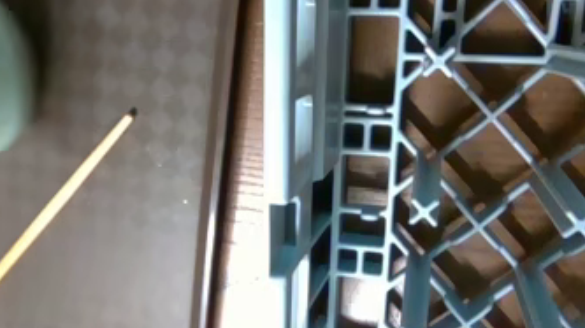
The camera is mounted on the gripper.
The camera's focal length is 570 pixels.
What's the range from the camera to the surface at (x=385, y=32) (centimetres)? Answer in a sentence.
The surface at (x=385, y=32) appears at a camera distance of 28.3 cm.
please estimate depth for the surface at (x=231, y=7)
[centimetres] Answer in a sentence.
The z-distance from the camera to the surface at (x=231, y=7) is 30.0 cm.
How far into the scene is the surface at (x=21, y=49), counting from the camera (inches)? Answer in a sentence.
The surface at (x=21, y=49) appears at a camera distance of 12.6 in.
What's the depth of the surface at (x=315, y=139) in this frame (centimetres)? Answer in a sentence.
Along the camera's viewing axis, the surface at (x=315, y=139) is 24.8 cm out.
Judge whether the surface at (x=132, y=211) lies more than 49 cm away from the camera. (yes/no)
no
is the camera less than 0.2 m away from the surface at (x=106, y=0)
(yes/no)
no
